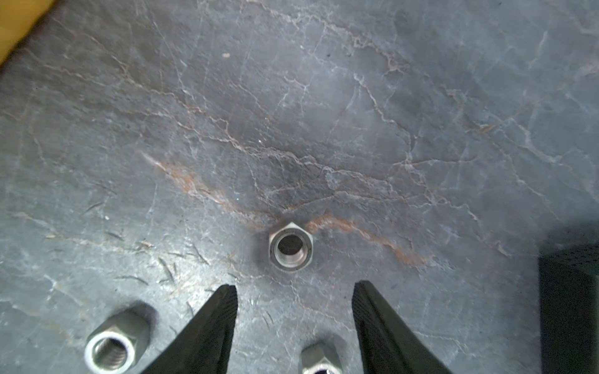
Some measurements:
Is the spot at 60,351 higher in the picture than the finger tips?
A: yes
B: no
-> B
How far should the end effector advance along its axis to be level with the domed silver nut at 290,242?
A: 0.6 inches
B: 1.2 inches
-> B
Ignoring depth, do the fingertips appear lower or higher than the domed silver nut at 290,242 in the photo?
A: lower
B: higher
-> A
